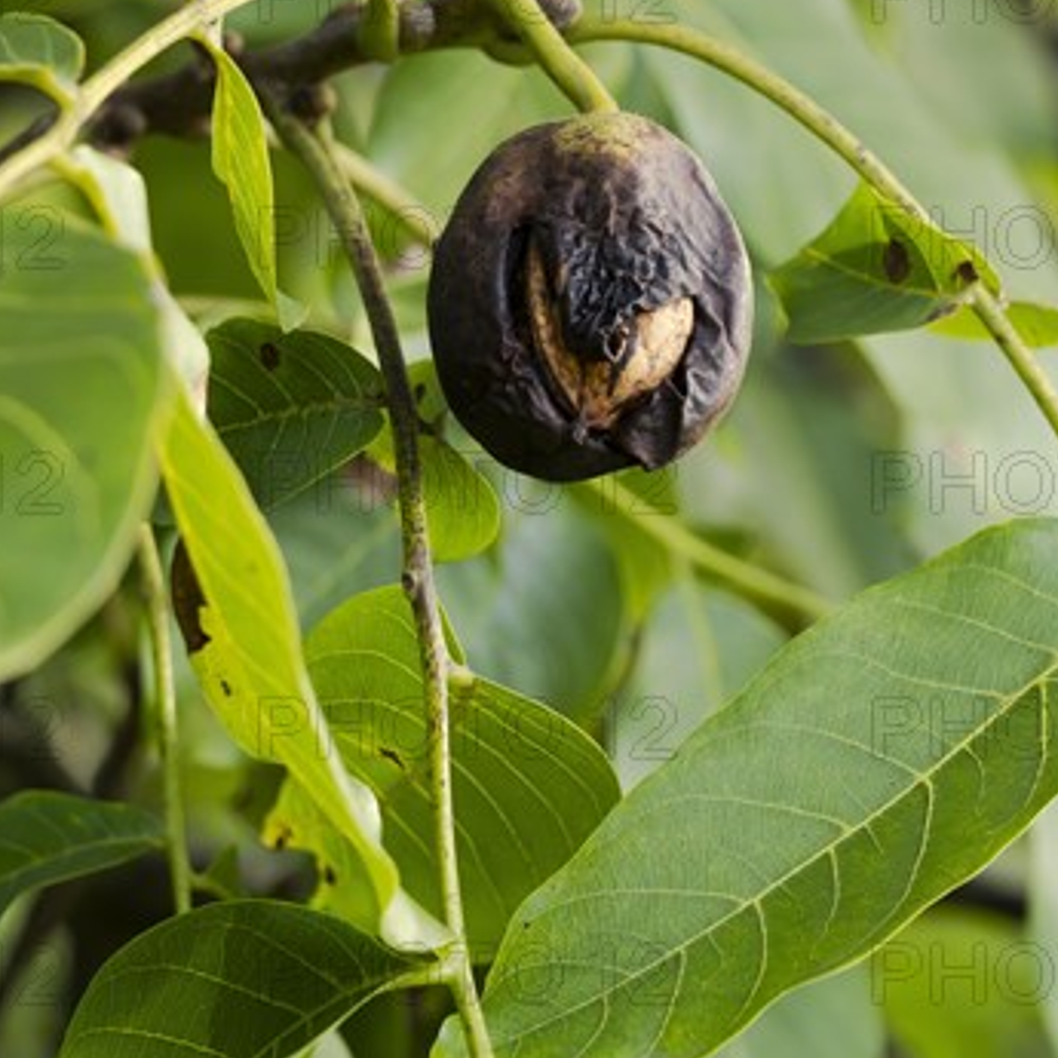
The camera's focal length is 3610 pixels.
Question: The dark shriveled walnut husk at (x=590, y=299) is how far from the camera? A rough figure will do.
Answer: Roughly 44 centimetres from the viewpoint.

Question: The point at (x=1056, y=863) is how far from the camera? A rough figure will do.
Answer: Roughly 57 centimetres from the viewpoint.

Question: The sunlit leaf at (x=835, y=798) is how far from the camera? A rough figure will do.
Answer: Roughly 45 centimetres from the viewpoint.

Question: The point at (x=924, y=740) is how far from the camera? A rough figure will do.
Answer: Roughly 45 centimetres from the viewpoint.

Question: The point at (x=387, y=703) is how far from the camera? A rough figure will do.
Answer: Roughly 47 centimetres from the viewpoint.

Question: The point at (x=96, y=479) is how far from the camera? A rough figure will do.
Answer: Roughly 36 centimetres from the viewpoint.

